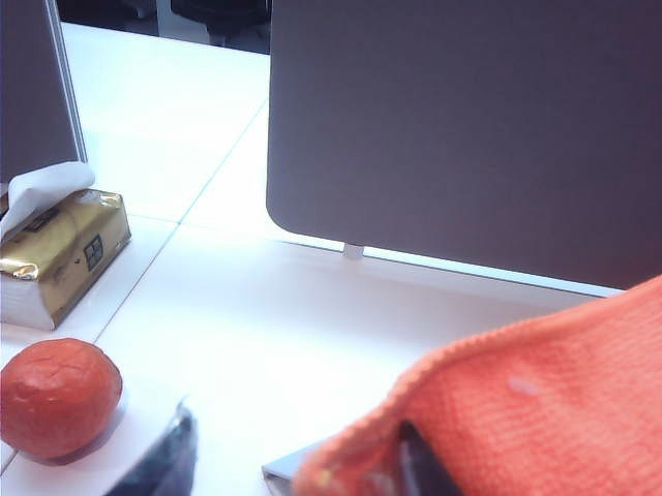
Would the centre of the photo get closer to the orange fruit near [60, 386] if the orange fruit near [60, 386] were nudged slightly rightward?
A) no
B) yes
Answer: B
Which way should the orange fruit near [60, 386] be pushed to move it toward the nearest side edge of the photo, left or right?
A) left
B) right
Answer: A
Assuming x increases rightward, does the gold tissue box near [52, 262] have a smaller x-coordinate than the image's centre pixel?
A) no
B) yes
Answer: B
